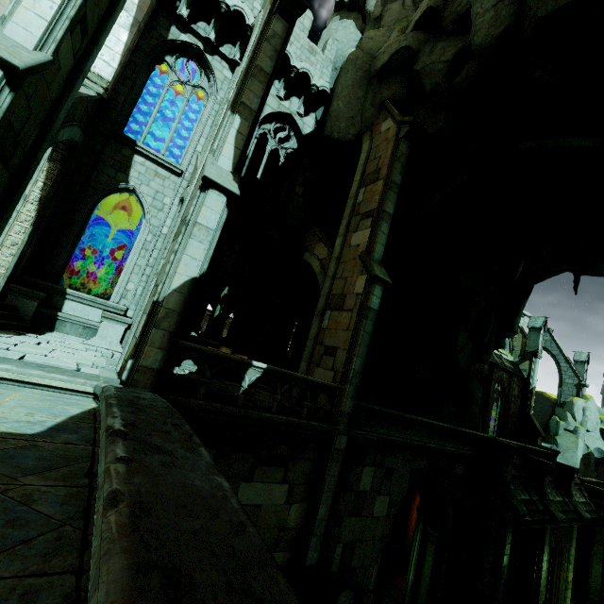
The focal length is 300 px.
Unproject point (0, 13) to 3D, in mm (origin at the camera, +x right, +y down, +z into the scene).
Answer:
(-9743, -9316, 9758)

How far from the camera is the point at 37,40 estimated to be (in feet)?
19.1

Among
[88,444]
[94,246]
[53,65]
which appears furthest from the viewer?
[94,246]

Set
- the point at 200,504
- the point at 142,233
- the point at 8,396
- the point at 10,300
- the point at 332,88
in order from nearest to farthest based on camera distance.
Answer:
the point at 200,504 < the point at 8,396 < the point at 10,300 < the point at 142,233 < the point at 332,88

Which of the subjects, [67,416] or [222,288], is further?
[222,288]

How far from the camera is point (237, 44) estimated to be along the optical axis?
533 inches

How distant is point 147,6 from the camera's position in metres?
11.6

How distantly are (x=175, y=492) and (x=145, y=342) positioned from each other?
5330 mm

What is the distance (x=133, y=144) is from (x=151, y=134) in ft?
19.6

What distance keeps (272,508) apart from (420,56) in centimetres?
1726

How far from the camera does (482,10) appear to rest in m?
9.48

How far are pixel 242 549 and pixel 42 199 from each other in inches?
489

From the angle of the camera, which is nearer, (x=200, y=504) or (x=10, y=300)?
(x=200, y=504)

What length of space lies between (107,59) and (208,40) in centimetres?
442

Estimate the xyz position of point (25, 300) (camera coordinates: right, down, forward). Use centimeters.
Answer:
(-869, -4, 951)

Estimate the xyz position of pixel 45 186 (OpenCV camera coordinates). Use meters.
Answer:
(-8.32, -3.75, 9.80)

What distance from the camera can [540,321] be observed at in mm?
26906

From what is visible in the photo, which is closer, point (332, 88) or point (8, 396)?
point (8, 396)

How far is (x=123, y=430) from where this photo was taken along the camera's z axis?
248 centimetres

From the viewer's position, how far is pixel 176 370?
10.6 meters

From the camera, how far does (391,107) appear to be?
12703 mm

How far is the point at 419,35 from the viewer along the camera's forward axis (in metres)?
12.5

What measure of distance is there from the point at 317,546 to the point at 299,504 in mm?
1336
